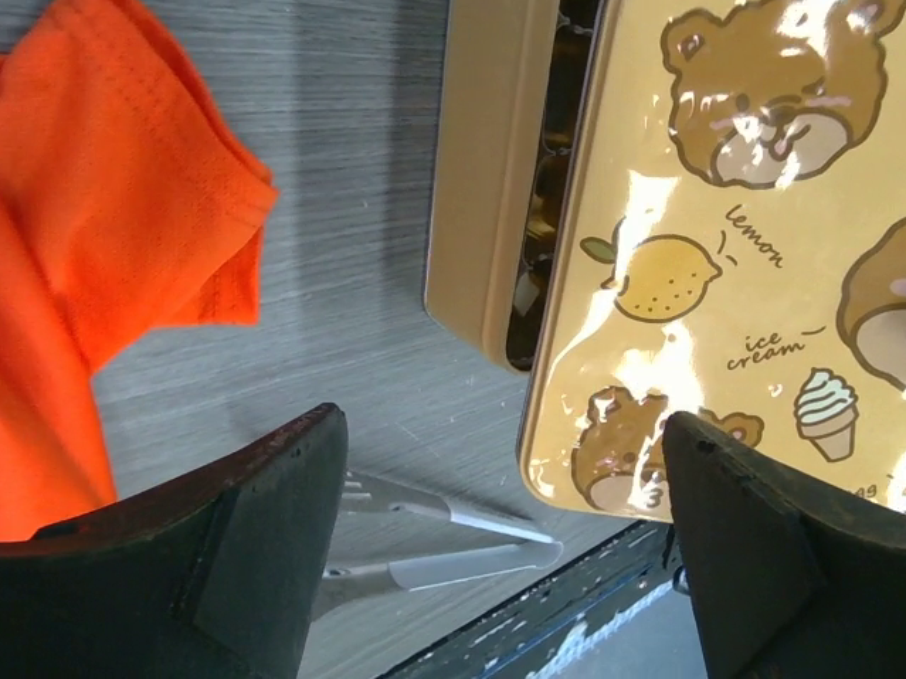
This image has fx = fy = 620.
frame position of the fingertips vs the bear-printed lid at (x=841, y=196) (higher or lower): lower
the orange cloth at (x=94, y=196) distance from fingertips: 127 millimeters
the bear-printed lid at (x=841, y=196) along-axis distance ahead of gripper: 60 millimeters
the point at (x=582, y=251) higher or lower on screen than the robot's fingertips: higher
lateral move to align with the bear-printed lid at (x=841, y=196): 96 millimeters to the right
